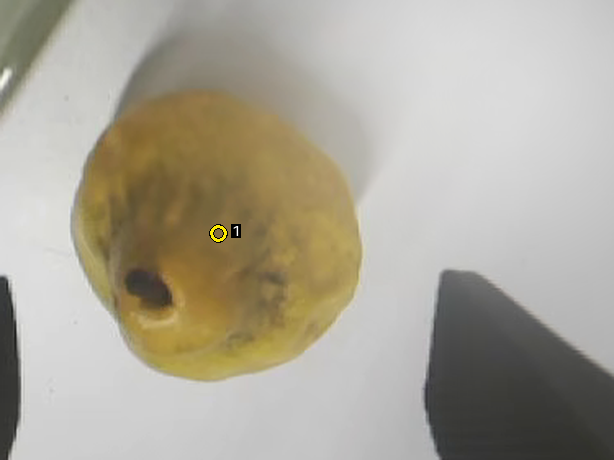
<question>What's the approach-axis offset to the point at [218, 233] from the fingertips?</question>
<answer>To be level with the point at [218, 233], the gripper must still advance 53 millimetres.</answer>
